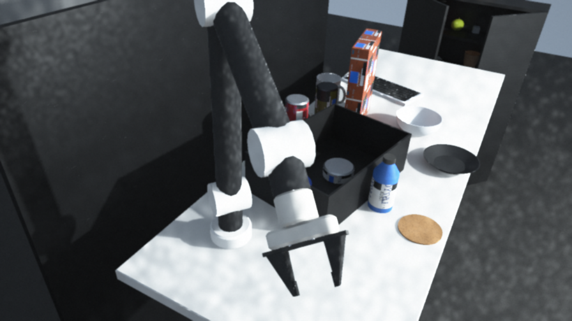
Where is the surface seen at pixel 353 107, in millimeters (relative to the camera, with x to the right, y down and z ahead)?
(211, -167, 1366)

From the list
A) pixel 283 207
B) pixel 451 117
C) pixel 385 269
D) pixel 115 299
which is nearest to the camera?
pixel 283 207

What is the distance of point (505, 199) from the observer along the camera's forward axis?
263.3 centimetres

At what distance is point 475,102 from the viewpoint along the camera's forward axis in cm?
164.7

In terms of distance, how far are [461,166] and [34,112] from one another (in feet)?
3.64

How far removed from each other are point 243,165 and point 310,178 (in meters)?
0.20

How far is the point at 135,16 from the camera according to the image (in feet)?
3.62

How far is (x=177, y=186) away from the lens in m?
1.48

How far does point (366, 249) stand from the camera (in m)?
0.99

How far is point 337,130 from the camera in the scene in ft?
4.45

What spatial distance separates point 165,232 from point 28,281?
4.571 feet

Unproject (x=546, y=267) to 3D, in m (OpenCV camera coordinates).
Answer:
(1.301, 0.535, 2.182)

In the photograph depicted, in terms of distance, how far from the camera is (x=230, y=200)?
0.91m

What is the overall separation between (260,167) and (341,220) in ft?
1.58

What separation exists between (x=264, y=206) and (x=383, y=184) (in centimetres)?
29.9

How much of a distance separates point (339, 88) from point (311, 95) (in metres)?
0.75

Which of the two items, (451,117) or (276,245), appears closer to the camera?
(276,245)

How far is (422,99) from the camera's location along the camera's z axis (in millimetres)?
1649

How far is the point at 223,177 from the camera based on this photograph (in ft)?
2.89

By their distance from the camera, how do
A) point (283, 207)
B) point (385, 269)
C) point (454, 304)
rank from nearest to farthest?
point (283, 207), point (385, 269), point (454, 304)

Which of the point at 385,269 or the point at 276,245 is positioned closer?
the point at 276,245

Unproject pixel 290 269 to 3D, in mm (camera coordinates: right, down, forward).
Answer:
(6, 151, 600)

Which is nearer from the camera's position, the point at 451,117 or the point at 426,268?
the point at 426,268
